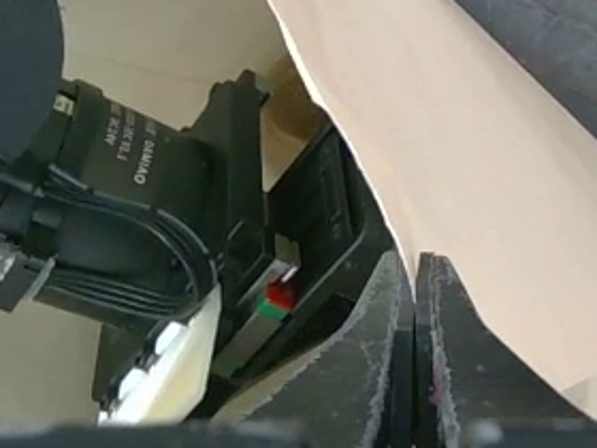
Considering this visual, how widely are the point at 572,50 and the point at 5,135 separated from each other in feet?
1.135

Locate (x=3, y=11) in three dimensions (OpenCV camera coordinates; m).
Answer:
(-0.049, -0.036, 0.145)

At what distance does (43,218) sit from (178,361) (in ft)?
0.154

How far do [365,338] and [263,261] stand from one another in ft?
0.325

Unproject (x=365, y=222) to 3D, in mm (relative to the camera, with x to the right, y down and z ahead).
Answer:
(16, 0, 192)

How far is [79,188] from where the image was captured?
0.672 feet

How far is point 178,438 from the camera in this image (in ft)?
0.121

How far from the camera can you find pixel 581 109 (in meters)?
0.417

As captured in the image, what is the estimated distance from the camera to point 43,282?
213 mm

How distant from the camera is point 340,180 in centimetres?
21.0

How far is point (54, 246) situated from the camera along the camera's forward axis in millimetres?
210

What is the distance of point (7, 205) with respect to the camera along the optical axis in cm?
20.4

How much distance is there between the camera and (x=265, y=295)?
20.3 cm

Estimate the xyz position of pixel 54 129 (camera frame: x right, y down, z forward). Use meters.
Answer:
(-0.057, -0.023, 0.209)

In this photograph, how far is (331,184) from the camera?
0.699 feet

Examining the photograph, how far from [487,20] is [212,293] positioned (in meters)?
0.292
